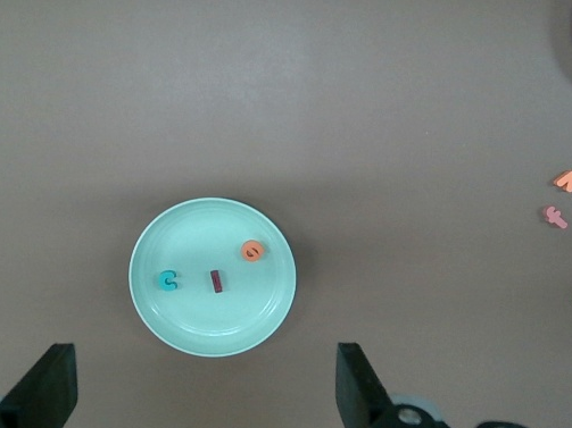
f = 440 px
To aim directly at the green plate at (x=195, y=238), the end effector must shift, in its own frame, down.
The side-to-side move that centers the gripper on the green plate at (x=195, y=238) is 39mm to the left.
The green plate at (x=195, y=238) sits 534mm from the camera.
